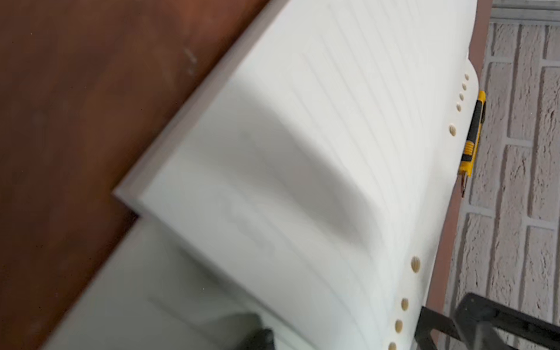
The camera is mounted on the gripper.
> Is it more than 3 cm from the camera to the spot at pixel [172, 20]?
yep
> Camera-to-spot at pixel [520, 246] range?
about 54.6 cm
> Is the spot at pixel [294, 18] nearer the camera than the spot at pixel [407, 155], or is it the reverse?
the spot at pixel [294, 18]
